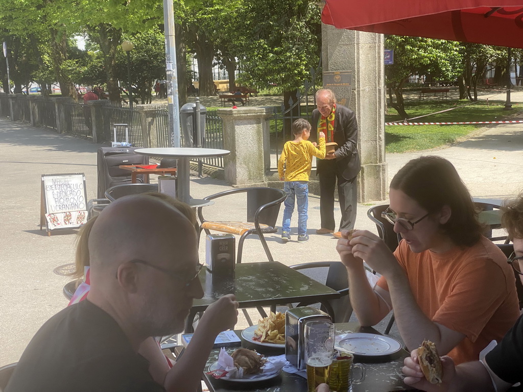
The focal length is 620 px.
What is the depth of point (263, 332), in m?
2.631
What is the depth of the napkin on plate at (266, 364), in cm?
226.6
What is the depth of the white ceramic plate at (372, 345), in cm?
253.5
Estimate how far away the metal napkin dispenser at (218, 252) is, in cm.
365.2
